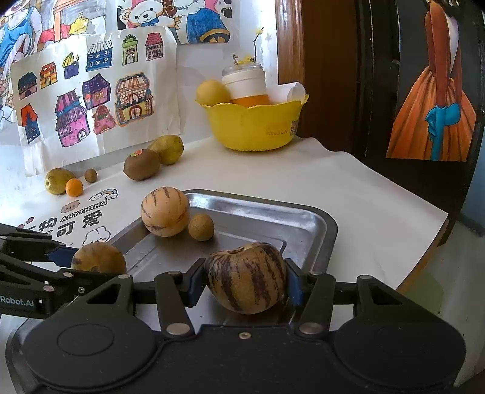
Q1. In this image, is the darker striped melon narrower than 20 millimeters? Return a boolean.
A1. false

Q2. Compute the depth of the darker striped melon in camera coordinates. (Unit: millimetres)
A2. 109 millimeters

